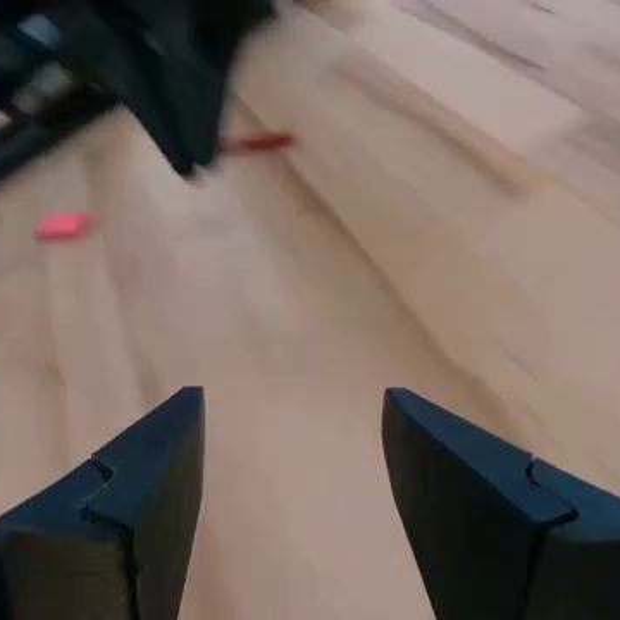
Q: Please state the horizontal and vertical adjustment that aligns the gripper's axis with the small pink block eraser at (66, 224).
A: Left by 14.7 centimetres, down by 2.8 centimetres.
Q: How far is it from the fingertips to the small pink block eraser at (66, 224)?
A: 34.8 centimetres.
